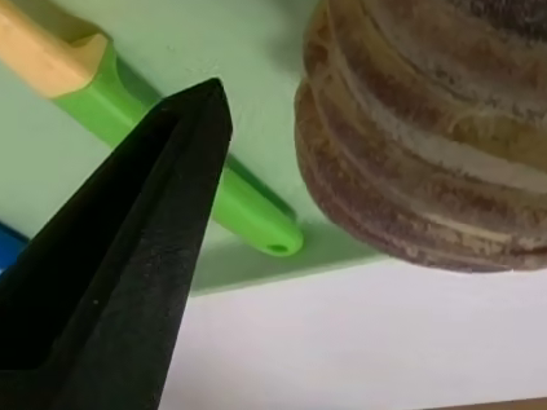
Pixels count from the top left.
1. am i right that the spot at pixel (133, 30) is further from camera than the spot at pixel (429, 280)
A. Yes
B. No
B
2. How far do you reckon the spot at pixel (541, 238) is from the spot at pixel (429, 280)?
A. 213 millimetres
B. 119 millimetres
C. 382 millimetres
B
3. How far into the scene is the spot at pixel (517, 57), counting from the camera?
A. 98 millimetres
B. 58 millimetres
A
